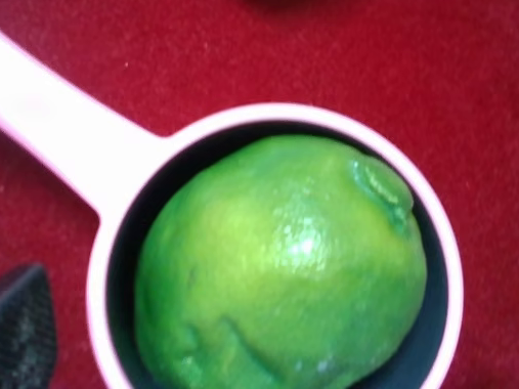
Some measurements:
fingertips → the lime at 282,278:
0.5 inches
